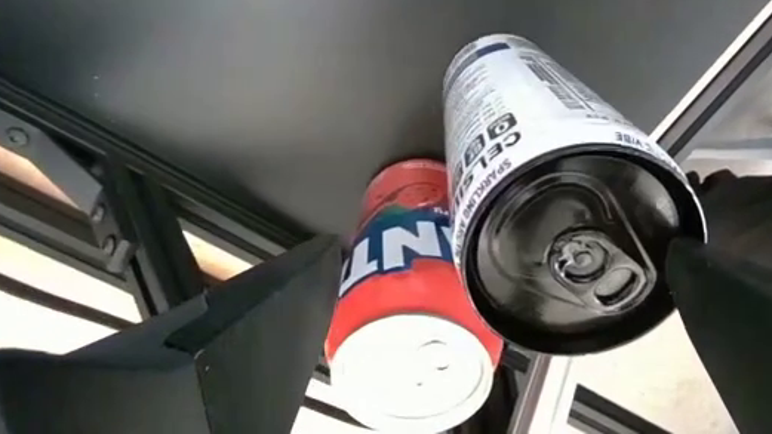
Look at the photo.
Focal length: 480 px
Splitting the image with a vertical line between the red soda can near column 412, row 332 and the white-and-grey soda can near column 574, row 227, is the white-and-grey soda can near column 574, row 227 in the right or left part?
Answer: right
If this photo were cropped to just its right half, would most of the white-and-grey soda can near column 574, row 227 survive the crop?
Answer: yes
